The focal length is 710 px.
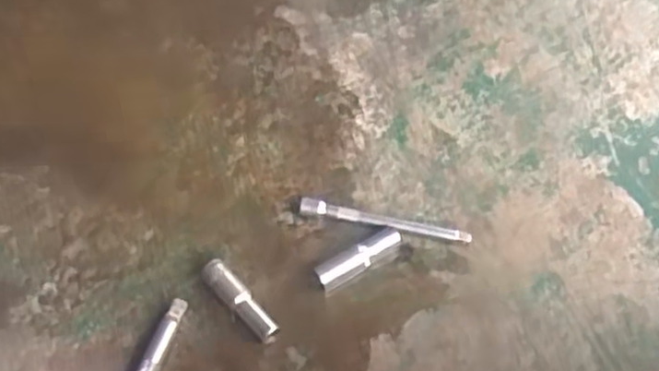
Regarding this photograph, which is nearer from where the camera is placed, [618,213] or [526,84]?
[618,213]

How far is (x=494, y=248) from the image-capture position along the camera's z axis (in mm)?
615

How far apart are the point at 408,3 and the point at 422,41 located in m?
0.053

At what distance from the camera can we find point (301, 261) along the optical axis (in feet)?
1.979

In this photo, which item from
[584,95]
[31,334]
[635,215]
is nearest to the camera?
[31,334]

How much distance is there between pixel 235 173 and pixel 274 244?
84 mm

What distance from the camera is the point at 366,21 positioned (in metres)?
0.761

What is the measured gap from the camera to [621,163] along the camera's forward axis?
66.3 cm

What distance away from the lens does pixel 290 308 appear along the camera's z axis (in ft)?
1.923

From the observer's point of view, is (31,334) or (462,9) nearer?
(31,334)

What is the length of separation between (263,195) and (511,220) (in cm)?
22.6

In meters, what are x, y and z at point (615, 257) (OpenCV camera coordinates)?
(0.253, 0.064, 0.609)

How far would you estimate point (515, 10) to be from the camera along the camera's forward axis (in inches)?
30.44

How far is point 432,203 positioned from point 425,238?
0.039m

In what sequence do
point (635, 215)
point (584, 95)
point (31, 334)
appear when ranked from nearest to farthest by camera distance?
point (31, 334)
point (635, 215)
point (584, 95)

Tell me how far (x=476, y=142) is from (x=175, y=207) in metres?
0.286

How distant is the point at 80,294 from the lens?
23.17 inches

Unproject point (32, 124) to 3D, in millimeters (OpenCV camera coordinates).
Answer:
(-304, -62, 764)

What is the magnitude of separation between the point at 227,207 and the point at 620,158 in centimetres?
37.5

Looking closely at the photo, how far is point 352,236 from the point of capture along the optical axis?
616 millimetres

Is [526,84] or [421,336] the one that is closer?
[421,336]

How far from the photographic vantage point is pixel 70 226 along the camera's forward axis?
2.075 ft

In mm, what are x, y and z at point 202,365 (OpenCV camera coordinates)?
(-99, 141, 560)
